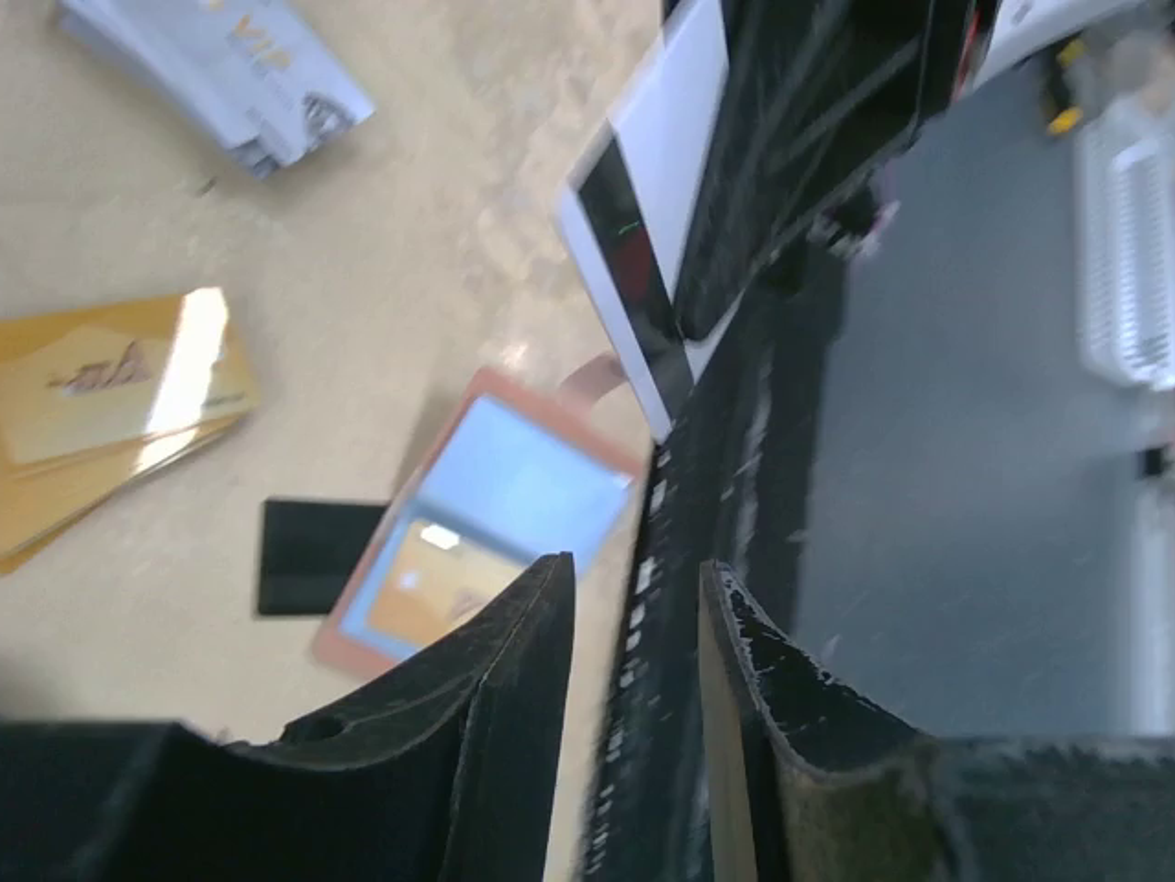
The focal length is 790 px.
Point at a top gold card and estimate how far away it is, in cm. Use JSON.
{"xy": [111, 375], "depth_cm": 31.1}
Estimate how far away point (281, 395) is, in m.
0.370
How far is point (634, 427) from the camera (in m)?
0.470
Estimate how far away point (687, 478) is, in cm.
47.8
